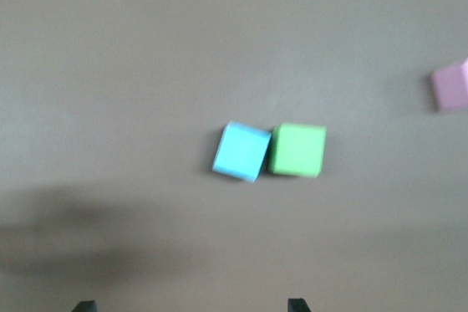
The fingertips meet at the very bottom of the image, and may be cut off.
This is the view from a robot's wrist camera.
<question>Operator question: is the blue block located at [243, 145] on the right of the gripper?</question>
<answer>Yep</answer>
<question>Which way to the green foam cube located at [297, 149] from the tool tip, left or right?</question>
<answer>right</answer>
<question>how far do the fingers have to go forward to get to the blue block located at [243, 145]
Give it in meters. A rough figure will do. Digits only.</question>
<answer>0.27</answer>
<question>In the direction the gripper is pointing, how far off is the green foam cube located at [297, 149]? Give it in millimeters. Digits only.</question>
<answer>267</answer>
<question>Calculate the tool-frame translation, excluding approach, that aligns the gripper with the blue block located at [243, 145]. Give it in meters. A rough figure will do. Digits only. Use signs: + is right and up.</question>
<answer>(0.05, 0.08)</answer>
